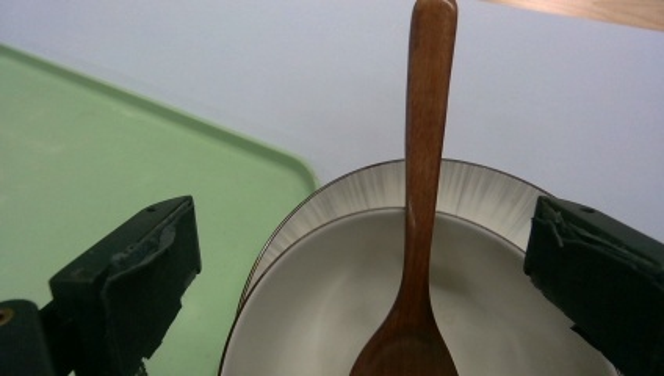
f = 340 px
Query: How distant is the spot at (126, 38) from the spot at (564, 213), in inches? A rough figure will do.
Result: 15 inches
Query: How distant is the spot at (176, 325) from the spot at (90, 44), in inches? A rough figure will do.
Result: 12 inches
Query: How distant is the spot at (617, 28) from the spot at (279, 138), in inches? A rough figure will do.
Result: 12 inches
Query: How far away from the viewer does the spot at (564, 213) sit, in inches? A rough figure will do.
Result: The depth is 3 inches.
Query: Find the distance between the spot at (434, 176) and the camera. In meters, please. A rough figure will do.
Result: Somewhere near 0.12 meters.
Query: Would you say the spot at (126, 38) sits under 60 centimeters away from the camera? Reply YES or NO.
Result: YES
